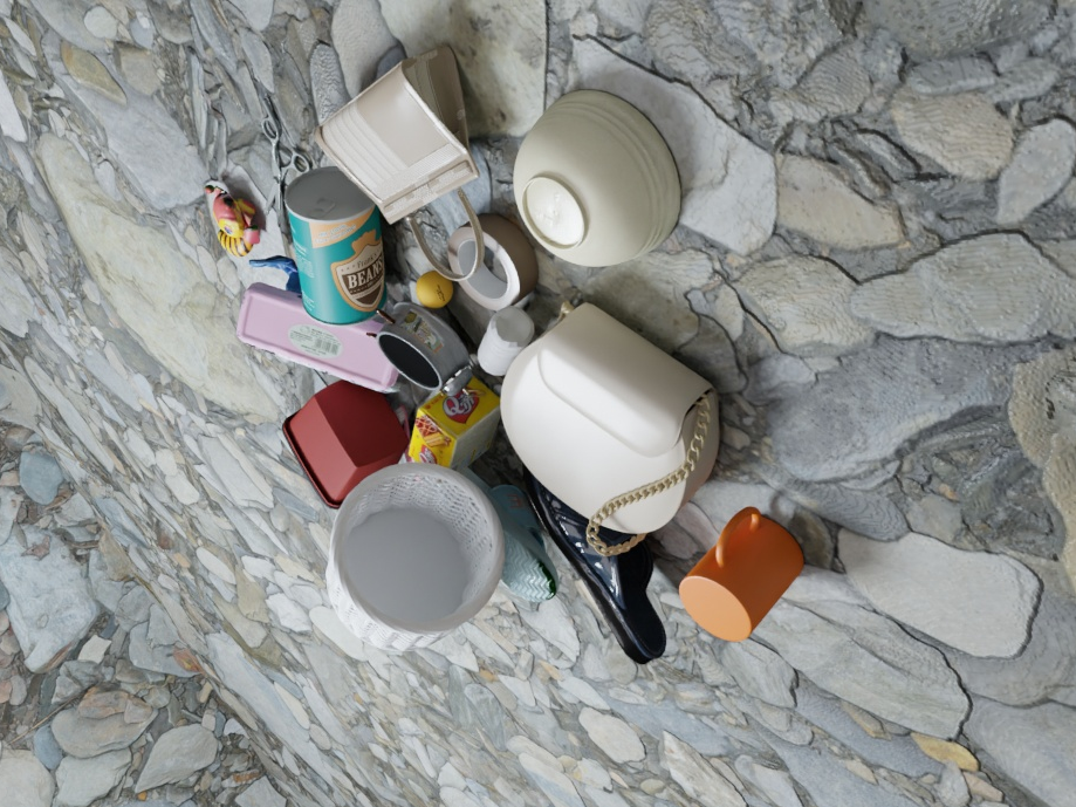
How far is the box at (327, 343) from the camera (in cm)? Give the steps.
Edges: (236, 324), (398, 370)
Physical size ≈ 20.4 cm
Size in the image = √((398 − 236)² + (370 − 324)²) = 168 px
Focal length ≈ 1070 px
Depth = focal length × physical size / size in the image = 1070 × 20.4 / 168 = 129.9 cm
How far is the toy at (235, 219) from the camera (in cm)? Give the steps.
Edges: (220, 182), (241, 257)
Physical size ≈ 10.0 cm
Size in the image = √((241 − 220)² + (257 − 182)²) = 78 px
Depth = focal length × physical size / size in the image = 1070 × 10.0 / 78 = 137.2 cm
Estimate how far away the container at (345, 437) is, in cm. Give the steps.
Edges: (303, 469), (391, 402)
Physical size ≈ 14.7 cm
Size in the image = √((391 − 303)² + (469 − 402)²) = 111 px
Depth = focal length × physical size / size in the image = 1070 × 14.7 / 111 = 141.7 cm
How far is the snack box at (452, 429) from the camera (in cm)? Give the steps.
Edges: (413, 423), (499, 423)
Physical size ≈ 10.0 cm
Size in the image = 499 − 413 = 86 px
Depth = focal length × physical size / size in the image = 1070 × 10.0 / 86 = 124.4 cm
